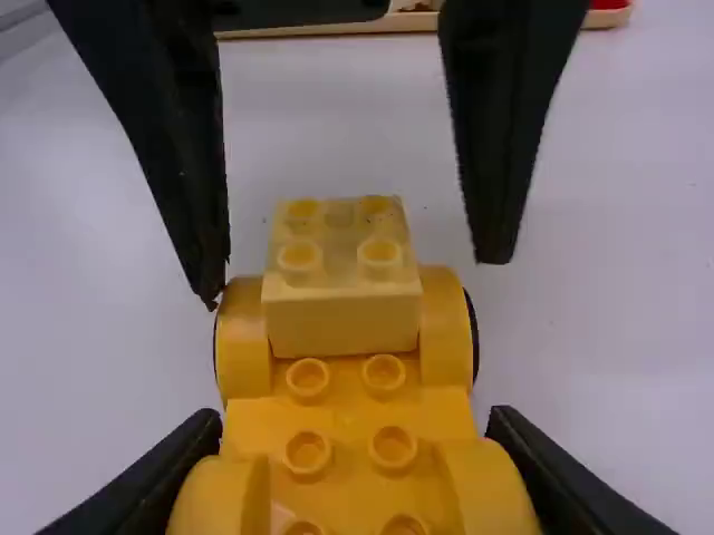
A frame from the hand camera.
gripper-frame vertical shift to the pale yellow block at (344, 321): up by 24 mm
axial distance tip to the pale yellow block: 7 mm
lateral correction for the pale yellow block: left by 4 mm
